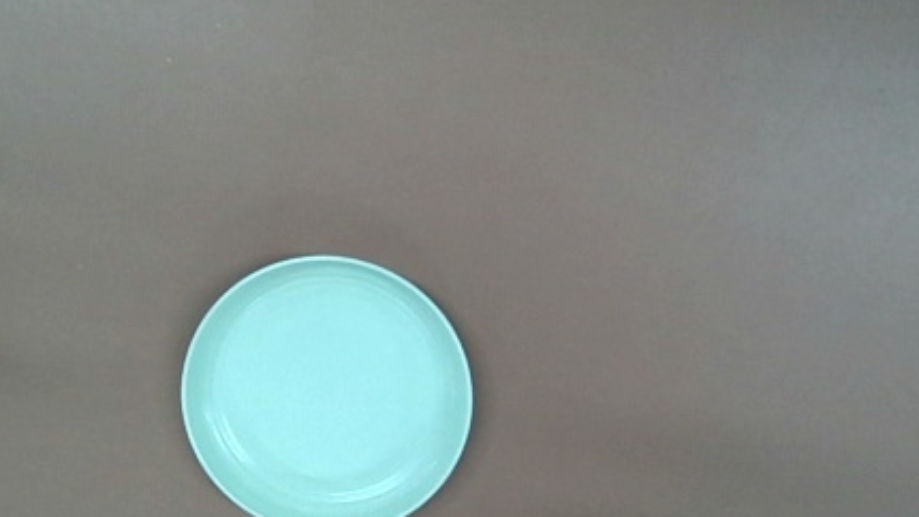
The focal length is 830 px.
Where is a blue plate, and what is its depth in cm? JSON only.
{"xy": [325, 377], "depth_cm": 58.1}
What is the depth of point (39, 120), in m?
0.553
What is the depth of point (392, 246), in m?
0.568
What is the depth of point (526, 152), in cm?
55.4
